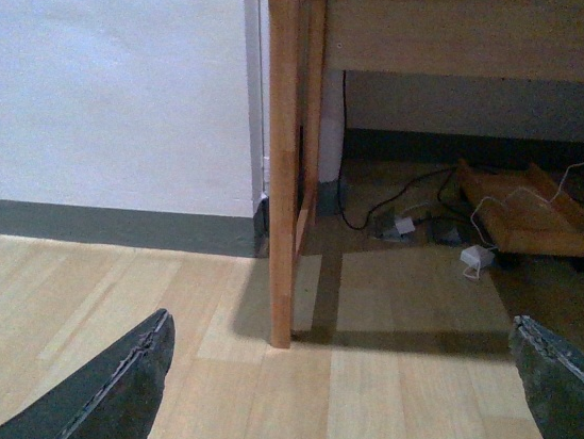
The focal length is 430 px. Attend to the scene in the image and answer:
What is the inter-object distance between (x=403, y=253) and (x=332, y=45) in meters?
0.504

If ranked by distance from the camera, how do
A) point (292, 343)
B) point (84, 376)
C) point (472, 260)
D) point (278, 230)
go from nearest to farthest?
point (84, 376)
point (278, 230)
point (292, 343)
point (472, 260)

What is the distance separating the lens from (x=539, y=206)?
115.8cm

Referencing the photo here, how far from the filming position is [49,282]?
95.2 cm

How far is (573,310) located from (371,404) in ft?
1.716

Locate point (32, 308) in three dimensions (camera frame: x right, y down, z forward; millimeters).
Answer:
(-532, 183, 871)

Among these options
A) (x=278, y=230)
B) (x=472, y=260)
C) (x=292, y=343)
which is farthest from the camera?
(x=472, y=260)

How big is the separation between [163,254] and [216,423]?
527mm

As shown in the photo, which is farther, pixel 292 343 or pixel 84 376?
pixel 292 343

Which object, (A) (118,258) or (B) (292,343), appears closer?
(B) (292,343)

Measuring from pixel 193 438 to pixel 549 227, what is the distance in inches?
37.81

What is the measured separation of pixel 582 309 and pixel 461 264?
262mm

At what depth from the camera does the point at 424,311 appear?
853 mm

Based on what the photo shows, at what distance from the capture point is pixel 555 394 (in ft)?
0.267

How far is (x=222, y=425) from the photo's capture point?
625 mm

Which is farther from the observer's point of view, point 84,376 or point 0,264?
point 0,264

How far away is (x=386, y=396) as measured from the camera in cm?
66.7

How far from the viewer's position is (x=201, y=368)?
0.727 meters

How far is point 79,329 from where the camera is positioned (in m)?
0.810

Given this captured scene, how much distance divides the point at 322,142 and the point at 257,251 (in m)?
0.346

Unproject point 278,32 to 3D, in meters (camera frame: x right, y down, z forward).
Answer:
(-0.016, -0.224, 0.519)

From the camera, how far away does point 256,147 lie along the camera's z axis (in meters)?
0.992

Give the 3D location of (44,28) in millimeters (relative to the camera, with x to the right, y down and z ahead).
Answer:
(-499, -384, 881)
